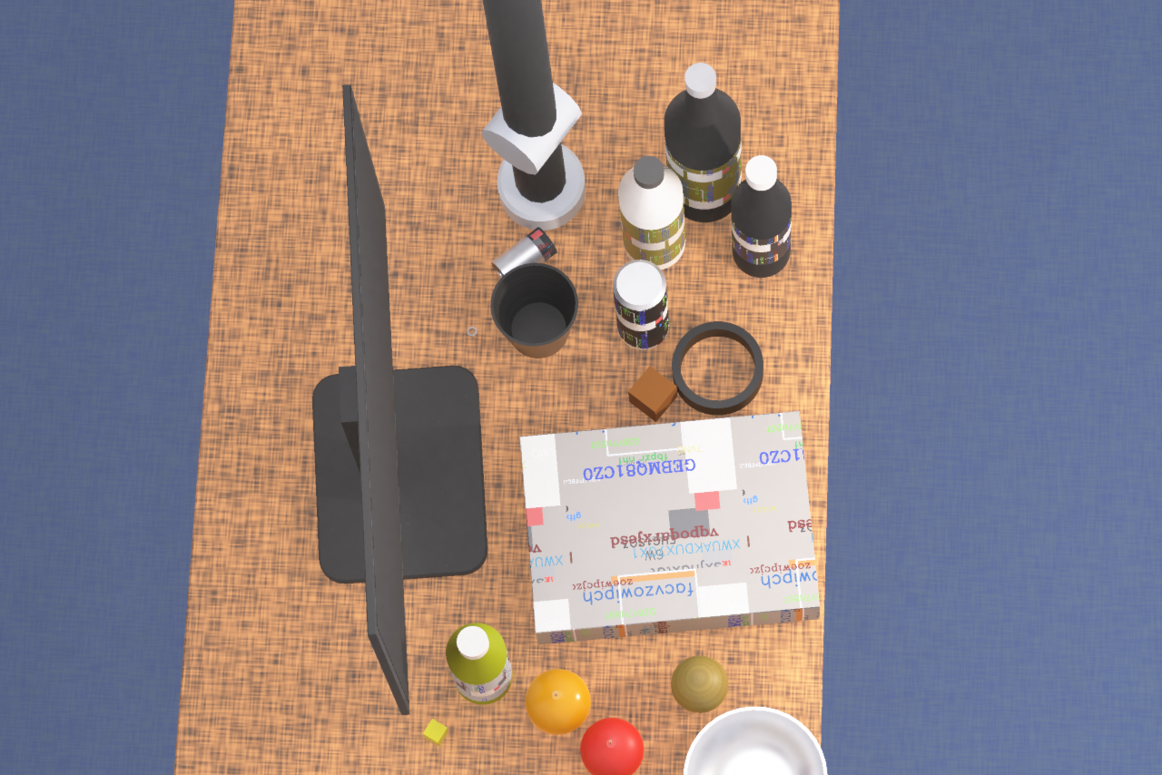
Tell me the distance from the viewpoint to the bottle @ (704, 145). Report lengths in m. Just the number.

3.62

Please report the distance between the lens and the box @ (669, 527). Report lengths in m. Just the number.

3.67

What is the true 3D distance from the bottle @ (704, 145) to point (786, 605)? Report lengths in m. Just the number.

0.46

Camera distance of point (426, 495)? Report lengths in m. Just the number.

3.73

How much distance separates the camera from point (786, 605)? Report lengths in m. Just the number.

3.64

